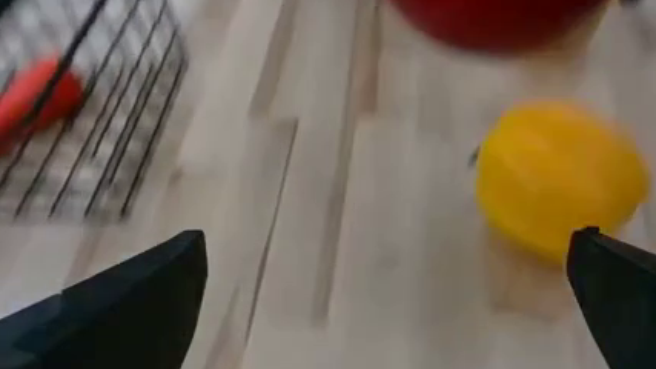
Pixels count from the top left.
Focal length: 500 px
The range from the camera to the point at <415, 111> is thirty-six centimetres.
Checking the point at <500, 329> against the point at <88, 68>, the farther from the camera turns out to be the point at <88, 68>.
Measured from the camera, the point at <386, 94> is thirty-eight centimetres away.
